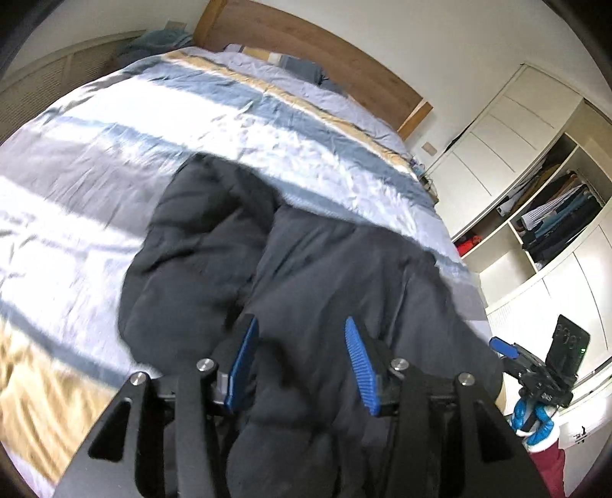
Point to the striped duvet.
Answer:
(95, 161)

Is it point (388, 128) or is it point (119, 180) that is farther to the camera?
point (388, 128)

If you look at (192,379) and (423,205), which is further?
(423,205)

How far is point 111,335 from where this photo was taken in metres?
0.18

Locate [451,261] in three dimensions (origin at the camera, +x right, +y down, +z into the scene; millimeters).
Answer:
(590, 15, 802)

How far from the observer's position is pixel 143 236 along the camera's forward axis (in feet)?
0.89

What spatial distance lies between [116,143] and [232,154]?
0.885ft

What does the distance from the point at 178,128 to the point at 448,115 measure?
212.1 cm

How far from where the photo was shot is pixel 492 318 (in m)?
1.15

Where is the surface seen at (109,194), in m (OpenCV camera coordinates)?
(-0.301, -0.098, 0.266)

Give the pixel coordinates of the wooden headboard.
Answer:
(306, 41)

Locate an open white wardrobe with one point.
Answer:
(554, 215)

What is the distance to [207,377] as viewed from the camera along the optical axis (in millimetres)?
67

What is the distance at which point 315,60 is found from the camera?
1184 mm

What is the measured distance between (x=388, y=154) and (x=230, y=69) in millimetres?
1046

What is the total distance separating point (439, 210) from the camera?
1.79m

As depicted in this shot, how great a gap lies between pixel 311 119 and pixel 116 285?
0.98 m

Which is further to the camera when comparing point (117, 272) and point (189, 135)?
point (189, 135)

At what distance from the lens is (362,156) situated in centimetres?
93.8

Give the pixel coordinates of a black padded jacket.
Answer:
[214,237]

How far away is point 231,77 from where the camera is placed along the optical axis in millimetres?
827
